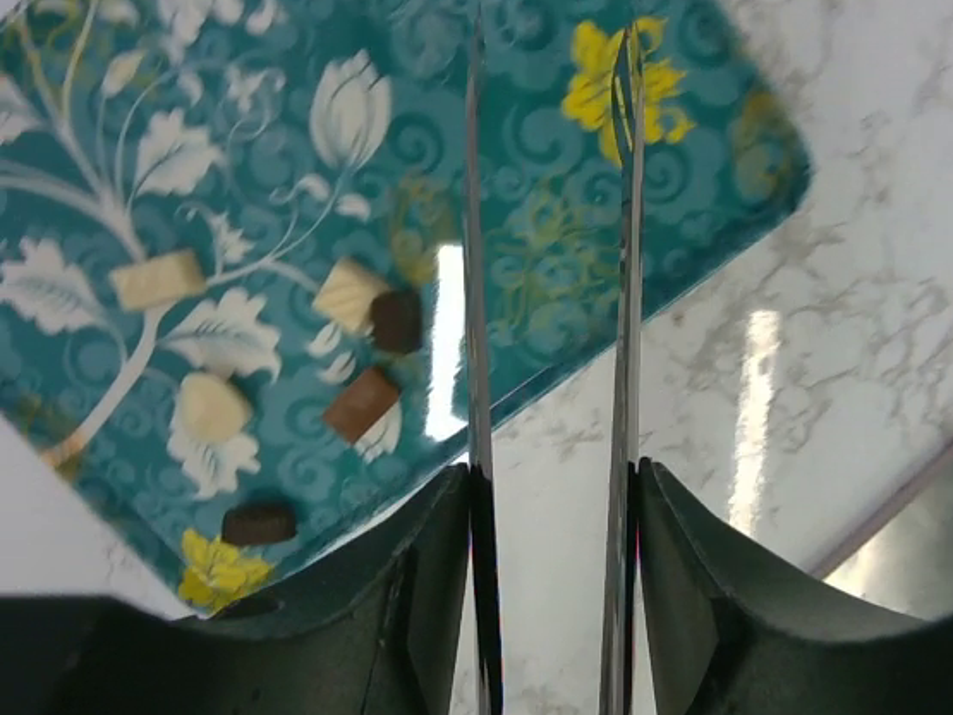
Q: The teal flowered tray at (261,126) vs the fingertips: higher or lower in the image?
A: The teal flowered tray at (261,126) is higher in the image.
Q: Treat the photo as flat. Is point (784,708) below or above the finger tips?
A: In the photo, point (784,708) is below the finger tips.
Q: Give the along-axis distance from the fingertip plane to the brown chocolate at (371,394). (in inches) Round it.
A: Close to 5 inches.
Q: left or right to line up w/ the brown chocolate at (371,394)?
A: I'm going with left.
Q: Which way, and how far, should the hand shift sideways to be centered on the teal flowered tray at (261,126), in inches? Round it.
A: 5 inches left or so.
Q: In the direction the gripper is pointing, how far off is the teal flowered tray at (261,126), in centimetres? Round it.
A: Approximately 20 centimetres.
